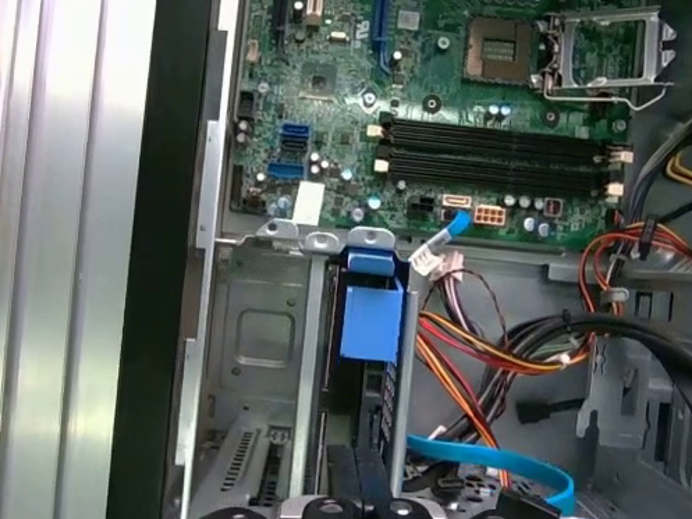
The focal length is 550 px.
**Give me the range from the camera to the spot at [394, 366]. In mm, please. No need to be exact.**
212 millimetres.

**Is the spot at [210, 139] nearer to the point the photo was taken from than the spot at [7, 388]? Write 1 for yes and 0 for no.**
1

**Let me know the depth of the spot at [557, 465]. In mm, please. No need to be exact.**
364 millimetres.

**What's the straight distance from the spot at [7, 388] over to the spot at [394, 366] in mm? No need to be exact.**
280 millimetres.

